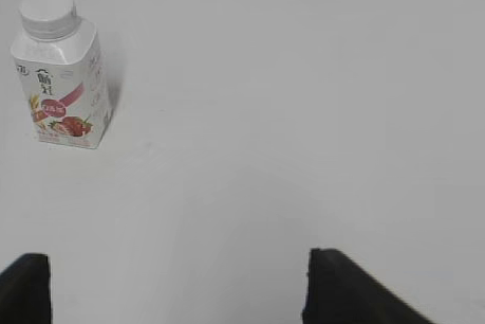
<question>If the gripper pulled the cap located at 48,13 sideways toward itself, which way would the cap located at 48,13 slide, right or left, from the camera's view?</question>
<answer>Right.</answer>
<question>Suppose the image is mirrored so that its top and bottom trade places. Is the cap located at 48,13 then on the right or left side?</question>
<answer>Left.</answer>
